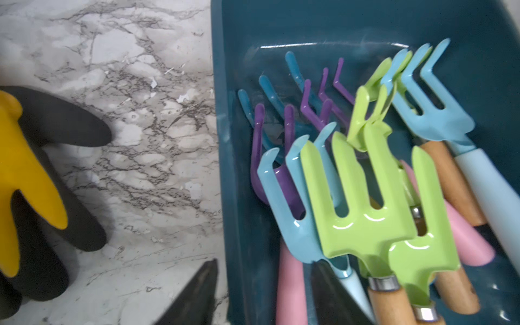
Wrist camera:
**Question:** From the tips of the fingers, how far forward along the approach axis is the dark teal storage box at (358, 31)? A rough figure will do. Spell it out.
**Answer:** One hundred seventy-nine millimetres

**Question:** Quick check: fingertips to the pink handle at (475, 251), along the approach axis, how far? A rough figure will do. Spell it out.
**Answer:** Forty-four millimetres

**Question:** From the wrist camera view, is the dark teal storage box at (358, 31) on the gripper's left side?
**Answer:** No

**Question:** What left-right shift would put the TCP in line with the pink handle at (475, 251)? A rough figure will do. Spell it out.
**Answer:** Right one hundred eighty millimetres

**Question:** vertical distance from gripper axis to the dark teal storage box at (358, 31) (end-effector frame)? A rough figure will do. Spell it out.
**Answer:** Up one hundred twenty-two millimetres

